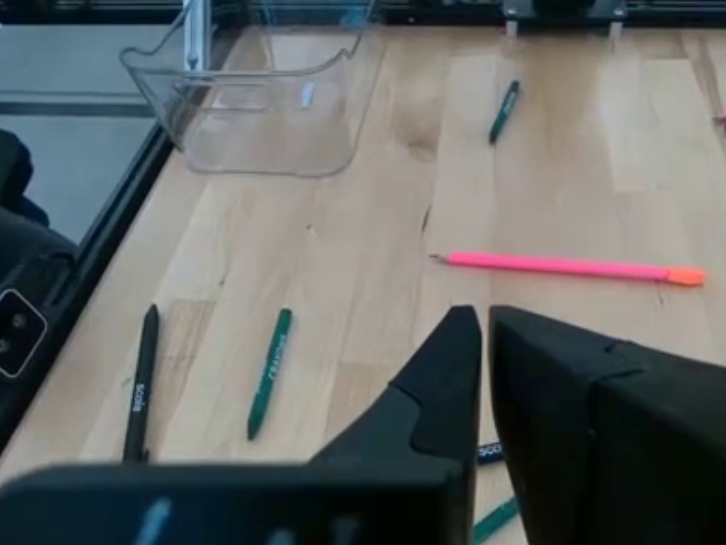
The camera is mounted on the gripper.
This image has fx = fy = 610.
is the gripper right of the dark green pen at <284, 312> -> yes
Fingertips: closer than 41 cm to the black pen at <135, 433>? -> yes
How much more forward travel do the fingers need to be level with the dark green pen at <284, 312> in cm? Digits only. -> 26.8
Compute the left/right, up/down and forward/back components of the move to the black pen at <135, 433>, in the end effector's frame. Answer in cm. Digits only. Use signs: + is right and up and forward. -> [-18.6, -17.9, 19.3]
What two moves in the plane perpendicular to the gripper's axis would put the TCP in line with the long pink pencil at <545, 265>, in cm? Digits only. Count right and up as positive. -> [6.8, -11.7]
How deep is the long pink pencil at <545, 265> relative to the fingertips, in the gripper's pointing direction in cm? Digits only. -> 29.7
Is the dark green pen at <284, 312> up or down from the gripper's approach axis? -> down
